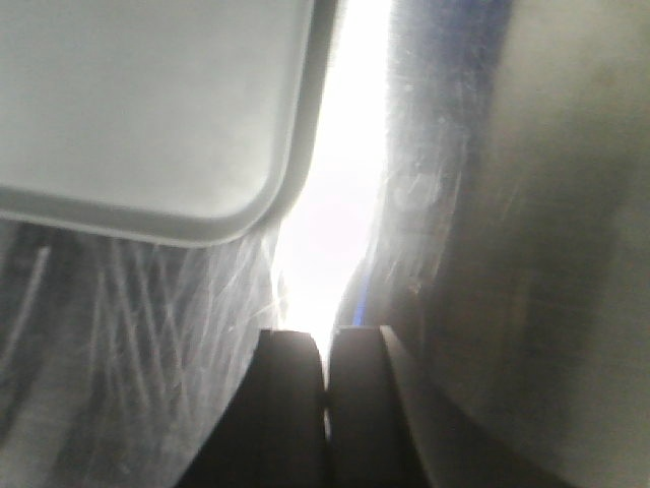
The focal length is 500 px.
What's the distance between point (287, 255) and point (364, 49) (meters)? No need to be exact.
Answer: 0.09 meters
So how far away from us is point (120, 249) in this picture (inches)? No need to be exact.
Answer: 8 inches
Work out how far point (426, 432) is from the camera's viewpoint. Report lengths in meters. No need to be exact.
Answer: 0.09 meters
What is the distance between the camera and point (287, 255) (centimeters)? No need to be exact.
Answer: 20 centimeters
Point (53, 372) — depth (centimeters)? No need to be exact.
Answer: 22 centimeters
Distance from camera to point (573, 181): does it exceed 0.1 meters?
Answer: yes
